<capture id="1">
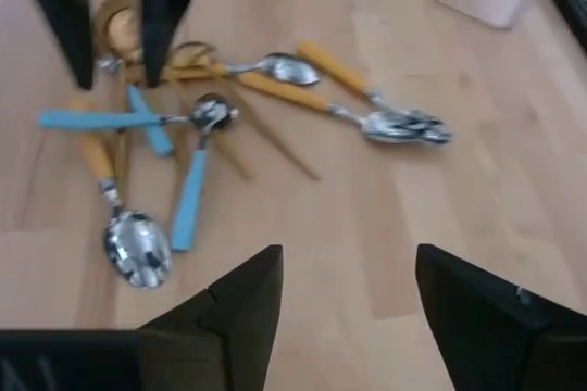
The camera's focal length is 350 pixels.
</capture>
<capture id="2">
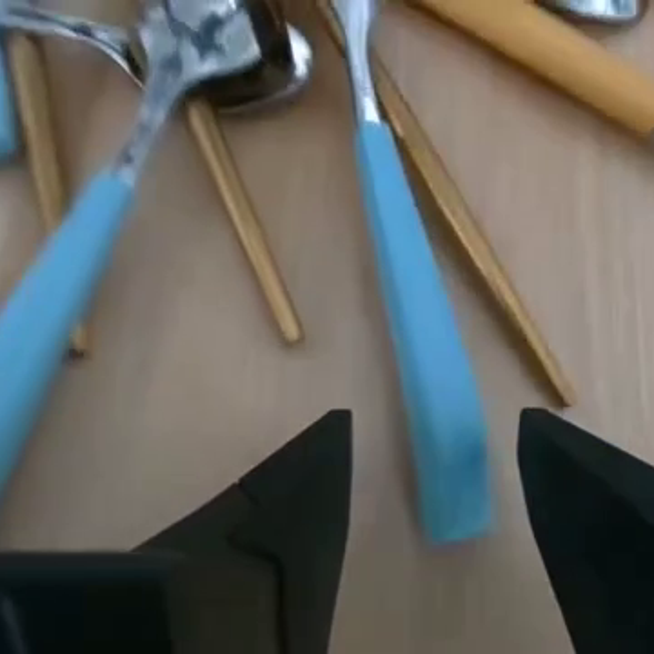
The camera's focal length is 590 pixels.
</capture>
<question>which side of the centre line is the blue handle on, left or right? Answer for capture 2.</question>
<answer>right</answer>
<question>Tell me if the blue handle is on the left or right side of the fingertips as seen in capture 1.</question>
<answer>left</answer>
